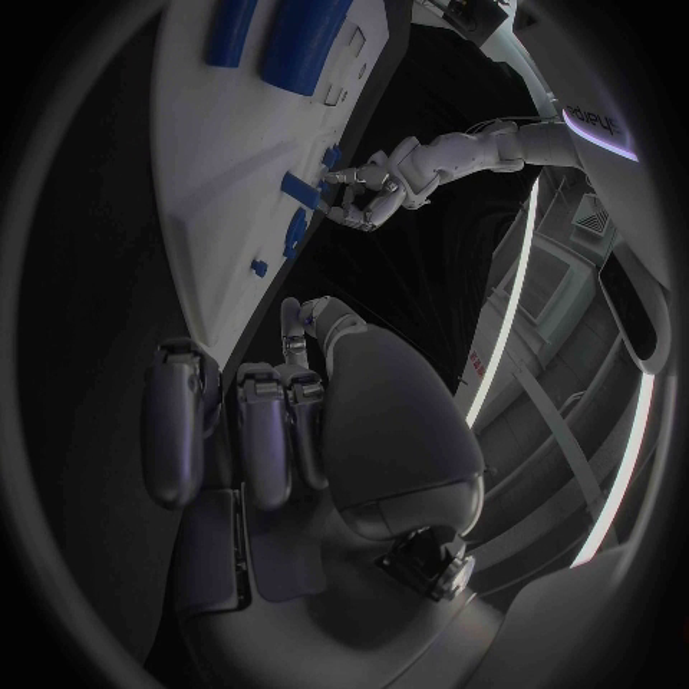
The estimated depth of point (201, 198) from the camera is 7.3 cm.
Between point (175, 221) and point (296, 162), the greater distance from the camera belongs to point (296, 162).
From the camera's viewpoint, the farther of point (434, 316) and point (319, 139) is point (434, 316).
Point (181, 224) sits 6.4 cm from the camera.
